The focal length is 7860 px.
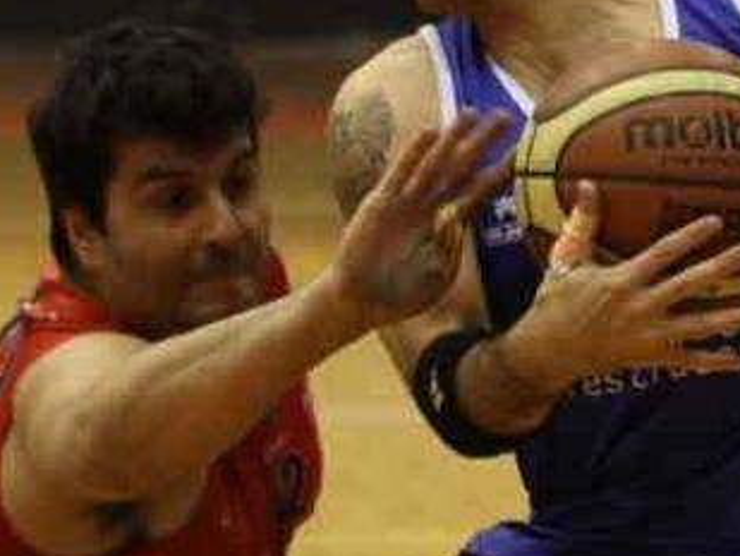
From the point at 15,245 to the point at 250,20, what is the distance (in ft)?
40.7

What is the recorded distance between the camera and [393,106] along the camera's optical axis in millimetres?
7591

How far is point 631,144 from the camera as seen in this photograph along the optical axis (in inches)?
267

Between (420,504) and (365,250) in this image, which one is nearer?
(365,250)

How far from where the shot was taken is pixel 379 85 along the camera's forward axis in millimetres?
7657

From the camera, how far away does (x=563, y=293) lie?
665cm

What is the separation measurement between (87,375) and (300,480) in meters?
0.74

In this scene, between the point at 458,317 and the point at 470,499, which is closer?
the point at 458,317

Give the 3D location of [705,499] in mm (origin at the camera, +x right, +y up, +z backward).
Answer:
(316, -209, -7425)

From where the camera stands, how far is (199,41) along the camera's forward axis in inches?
298

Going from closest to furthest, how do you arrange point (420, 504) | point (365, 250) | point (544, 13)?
point (365, 250) < point (544, 13) < point (420, 504)

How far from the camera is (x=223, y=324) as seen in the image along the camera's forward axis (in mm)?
6827

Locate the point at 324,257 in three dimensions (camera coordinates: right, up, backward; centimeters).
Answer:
(-13, 6, -2297)

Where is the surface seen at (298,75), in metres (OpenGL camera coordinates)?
(-0.31, 0.89, -34.41)

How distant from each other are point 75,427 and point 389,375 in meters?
11.9

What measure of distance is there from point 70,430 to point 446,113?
71 cm

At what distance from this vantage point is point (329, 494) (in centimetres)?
1588

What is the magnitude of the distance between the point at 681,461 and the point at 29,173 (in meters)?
20.2

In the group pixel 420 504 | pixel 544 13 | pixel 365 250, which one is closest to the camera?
pixel 365 250

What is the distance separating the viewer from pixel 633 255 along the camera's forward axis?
6.73 meters

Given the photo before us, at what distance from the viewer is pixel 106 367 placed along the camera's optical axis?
7087 mm

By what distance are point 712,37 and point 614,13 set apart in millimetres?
111
